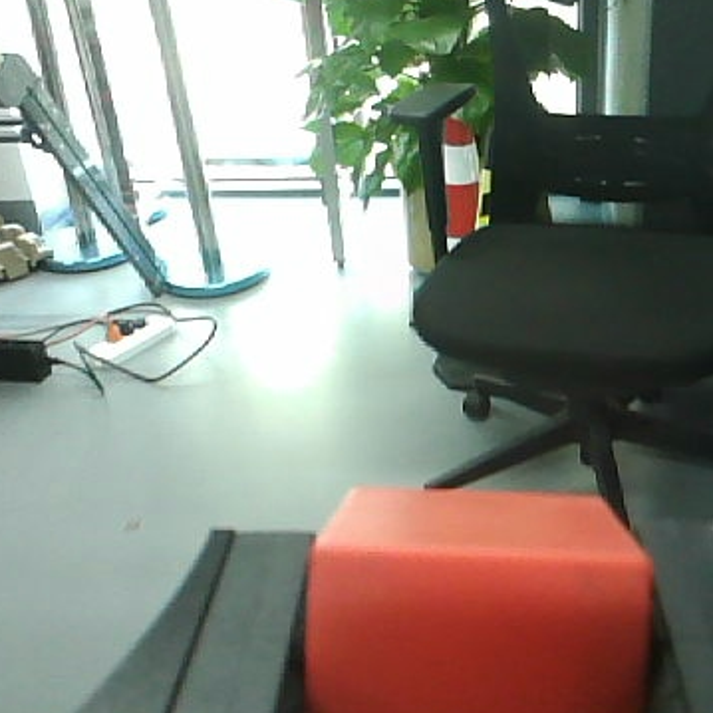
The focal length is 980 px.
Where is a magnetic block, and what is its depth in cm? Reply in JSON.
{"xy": [477, 634], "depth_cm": 8.8}
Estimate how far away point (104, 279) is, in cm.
270.7
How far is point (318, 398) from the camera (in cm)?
208.0
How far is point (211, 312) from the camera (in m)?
2.492
